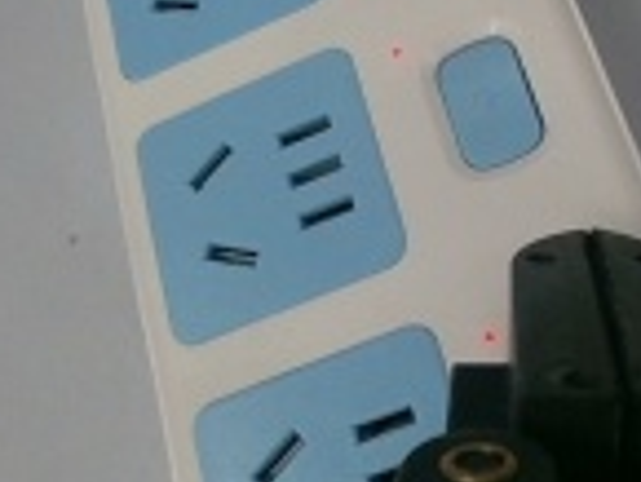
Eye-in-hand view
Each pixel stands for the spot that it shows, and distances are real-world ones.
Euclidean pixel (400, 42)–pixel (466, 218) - 3 cm.
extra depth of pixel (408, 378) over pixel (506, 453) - 5 cm.
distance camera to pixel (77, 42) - 20 cm.
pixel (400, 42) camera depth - 13 cm.
